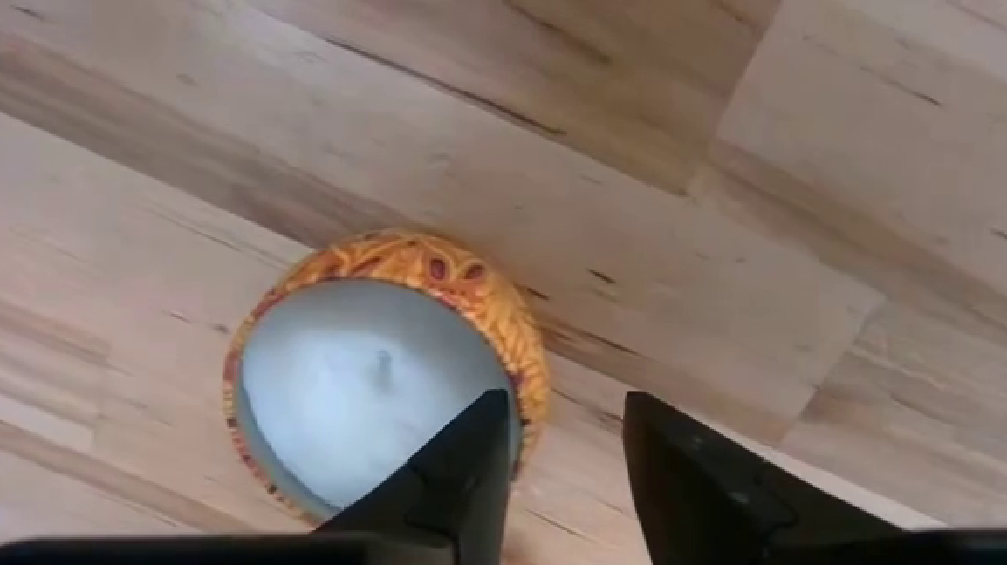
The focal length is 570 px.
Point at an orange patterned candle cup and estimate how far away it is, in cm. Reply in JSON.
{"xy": [393, 330], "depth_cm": 10.2}
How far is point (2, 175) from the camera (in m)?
0.135
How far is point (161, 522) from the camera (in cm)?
16.9
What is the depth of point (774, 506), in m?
0.062
